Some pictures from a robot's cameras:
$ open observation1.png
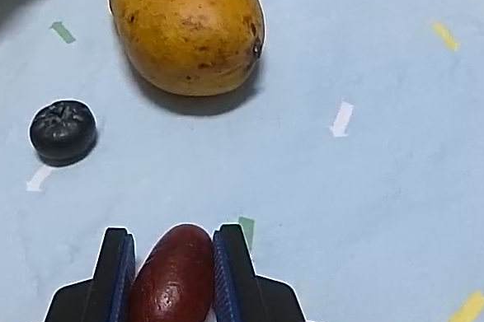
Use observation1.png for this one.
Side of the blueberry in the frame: left.
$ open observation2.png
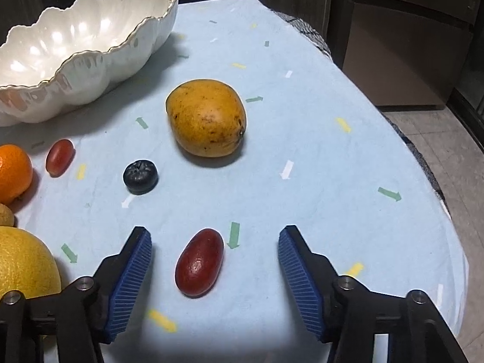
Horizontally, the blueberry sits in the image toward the left.
